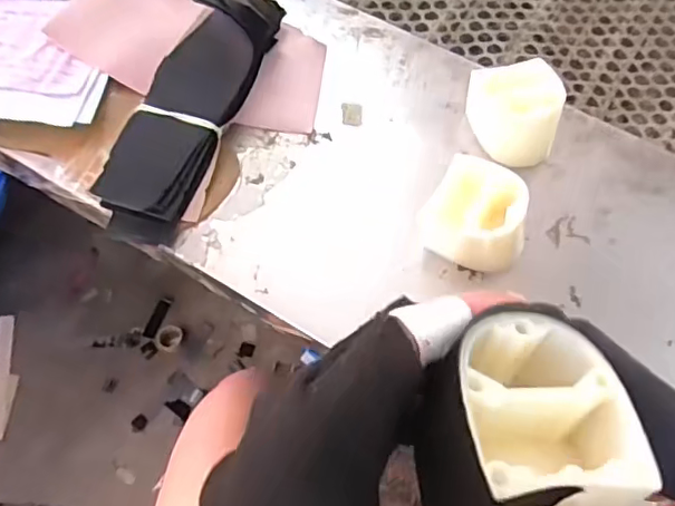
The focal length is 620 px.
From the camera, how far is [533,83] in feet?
1.227

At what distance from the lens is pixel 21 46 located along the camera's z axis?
0.459 metres

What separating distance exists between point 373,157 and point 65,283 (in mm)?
931

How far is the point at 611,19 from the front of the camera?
19.40 inches

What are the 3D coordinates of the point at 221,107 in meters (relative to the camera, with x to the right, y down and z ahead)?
(-0.074, -0.093, 0.407)

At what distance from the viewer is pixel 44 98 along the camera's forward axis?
42.7 centimetres

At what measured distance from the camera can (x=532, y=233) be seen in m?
0.382

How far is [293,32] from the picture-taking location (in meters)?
0.452

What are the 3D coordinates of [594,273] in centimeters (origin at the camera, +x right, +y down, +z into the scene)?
(15.5, 1.2, 36.6)

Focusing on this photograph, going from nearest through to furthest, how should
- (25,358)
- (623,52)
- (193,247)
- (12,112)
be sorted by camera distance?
(193,247) → (12,112) → (623,52) → (25,358)

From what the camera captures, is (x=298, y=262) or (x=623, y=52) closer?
(x=298, y=262)

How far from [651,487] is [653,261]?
9.73 inches

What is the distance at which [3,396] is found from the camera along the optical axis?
1101 millimetres

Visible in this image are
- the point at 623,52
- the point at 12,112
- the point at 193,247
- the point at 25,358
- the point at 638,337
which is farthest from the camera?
the point at 25,358

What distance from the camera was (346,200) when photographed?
400 mm

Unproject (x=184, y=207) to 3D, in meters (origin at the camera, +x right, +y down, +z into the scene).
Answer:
(-0.094, -0.028, 0.393)

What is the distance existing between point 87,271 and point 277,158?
0.877 metres

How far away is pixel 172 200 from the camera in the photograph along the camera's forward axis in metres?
0.387

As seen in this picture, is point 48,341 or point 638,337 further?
point 48,341

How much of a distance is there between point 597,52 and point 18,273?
1071mm

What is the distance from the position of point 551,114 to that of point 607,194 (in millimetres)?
65

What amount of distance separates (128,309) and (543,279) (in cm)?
94.7
